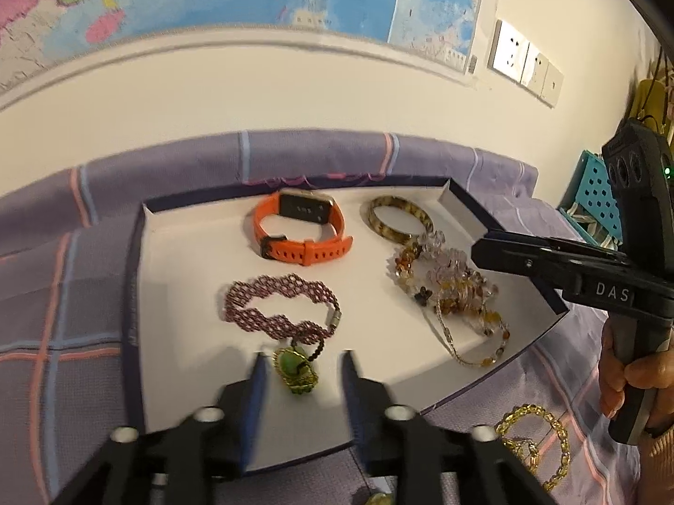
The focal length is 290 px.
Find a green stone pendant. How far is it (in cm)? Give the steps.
Pixel: (302, 378)
Endpoints: (283, 347), (307, 392)
Size in pixels = sqrt((307 - 283)^2 + (392 - 347)^2) = 51 px
Physical size: about 2.5 cm
Depth = focal length * physical size / size in pixels = 290 * 2.5 / 51 = 14.2 cm
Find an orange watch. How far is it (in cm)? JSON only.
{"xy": [309, 206], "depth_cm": 21.4}
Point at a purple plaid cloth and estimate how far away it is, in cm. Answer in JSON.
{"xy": [63, 307], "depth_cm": 14.7}
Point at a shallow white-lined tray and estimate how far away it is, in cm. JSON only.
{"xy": [196, 250], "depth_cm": 19.2}
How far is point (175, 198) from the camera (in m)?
0.191
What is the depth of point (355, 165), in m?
0.294
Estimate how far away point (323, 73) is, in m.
0.230
